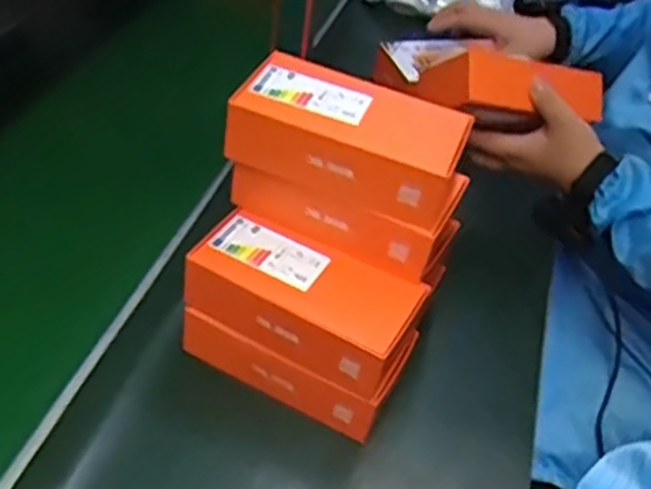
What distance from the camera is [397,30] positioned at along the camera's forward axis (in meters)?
1.224

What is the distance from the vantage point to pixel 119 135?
3.189 ft

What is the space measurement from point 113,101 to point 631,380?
0.701m

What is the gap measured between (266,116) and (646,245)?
0.389 metres

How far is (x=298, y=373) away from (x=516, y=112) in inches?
14.56

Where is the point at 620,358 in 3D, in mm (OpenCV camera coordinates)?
(344, 133, 916)

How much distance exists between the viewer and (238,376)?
0.694m

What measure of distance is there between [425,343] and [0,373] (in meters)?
0.579

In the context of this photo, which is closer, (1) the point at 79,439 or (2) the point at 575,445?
(1) the point at 79,439

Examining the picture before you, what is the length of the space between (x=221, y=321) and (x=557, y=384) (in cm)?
43.7

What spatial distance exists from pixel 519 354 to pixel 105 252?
0.533 meters

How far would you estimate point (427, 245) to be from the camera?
0.642 metres

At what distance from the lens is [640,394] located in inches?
35.68

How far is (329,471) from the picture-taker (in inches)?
25.68

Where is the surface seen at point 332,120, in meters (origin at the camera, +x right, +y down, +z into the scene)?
(0.005, -0.099, 0.629)

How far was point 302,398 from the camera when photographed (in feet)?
2.219

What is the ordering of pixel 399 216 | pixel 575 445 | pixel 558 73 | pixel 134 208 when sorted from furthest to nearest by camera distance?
pixel 134 208 > pixel 575 445 > pixel 558 73 > pixel 399 216

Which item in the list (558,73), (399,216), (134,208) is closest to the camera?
(399,216)

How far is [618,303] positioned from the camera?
915 millimetres

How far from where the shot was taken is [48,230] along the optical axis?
1004mm

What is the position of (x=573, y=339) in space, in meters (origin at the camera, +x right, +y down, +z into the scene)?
(0.291, 0.111, 0.919)

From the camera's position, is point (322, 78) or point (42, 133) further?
point (42, 133)

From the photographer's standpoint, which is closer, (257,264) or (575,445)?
(257,264)
